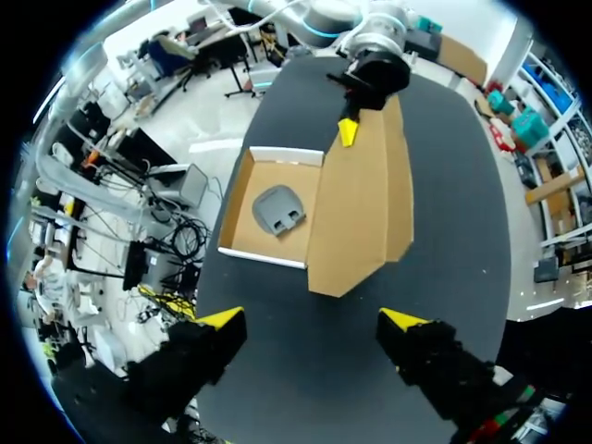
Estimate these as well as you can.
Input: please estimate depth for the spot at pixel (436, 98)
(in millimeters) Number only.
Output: 401
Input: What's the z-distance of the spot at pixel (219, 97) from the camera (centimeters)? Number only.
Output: 152.3
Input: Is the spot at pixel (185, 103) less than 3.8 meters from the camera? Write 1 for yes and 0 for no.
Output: 1
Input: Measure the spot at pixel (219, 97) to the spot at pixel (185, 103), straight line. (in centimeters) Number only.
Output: 60.4
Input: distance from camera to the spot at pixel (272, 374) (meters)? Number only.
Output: 0.274
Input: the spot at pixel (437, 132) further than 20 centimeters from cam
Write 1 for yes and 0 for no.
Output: 1
